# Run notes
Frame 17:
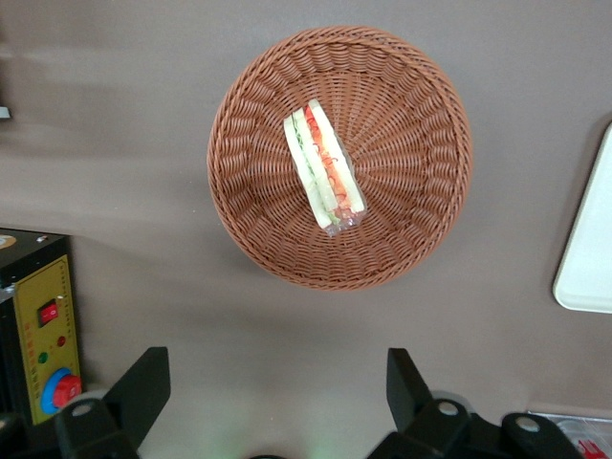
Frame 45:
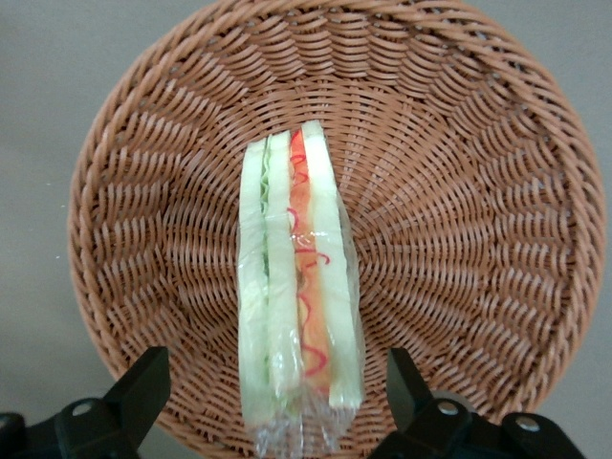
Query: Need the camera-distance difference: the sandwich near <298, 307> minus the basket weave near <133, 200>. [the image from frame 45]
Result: -74 mm
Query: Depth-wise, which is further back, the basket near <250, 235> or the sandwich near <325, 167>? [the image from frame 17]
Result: the basket
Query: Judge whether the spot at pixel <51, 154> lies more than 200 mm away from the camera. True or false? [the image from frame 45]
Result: true
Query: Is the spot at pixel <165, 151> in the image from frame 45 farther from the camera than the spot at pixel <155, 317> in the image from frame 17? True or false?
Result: false
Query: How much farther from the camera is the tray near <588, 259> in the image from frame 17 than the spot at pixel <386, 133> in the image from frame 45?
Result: 270 mm
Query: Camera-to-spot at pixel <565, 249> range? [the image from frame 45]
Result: 199 mm
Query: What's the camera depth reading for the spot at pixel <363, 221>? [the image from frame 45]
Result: 236 mm
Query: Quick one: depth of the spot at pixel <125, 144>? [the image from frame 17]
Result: 463 mm
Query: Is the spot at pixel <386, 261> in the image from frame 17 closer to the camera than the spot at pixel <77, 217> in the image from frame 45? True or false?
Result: false
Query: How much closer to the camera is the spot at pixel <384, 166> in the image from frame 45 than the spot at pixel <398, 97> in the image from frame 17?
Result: 201 mm
